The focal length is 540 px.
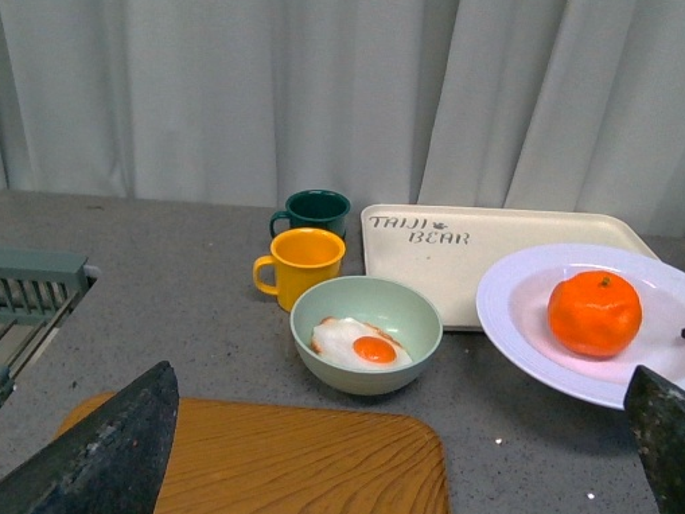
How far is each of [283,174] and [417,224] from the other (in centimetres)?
19.9

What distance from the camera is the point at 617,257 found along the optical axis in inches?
21.40

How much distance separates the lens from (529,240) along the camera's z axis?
72.3 cm

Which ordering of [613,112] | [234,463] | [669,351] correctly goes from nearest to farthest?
[234,463] < [669,351] < [613,112]

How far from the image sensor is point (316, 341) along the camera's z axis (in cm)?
48.6

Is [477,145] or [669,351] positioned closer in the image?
[669,351]

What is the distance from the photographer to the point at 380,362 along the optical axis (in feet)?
1.541

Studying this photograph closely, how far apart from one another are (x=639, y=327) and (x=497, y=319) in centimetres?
15.1

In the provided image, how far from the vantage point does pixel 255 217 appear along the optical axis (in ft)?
2.470

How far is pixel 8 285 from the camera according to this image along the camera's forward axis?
63.0 centimetres

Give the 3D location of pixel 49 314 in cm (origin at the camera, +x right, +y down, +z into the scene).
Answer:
(-34.8, 6.8, 63.4)

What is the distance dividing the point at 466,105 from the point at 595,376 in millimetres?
377

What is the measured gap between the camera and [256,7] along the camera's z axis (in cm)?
63.9

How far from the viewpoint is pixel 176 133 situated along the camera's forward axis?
727 millimetres

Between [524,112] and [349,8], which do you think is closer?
[349,8]

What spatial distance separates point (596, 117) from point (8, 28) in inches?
28.70

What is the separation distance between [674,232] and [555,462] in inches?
20.03

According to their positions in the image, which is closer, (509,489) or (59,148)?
(509,489)

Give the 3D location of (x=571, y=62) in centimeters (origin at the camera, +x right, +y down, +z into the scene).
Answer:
(27.5, -23.3, 65.0)

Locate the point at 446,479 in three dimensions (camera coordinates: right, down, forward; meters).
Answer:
(0.076, 0.164, 0.386)

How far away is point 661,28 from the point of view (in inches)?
24.79

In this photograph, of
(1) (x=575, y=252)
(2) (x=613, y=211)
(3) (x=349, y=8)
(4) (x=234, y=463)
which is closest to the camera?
(4) (x=234, y=463)

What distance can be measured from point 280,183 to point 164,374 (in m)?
0.684
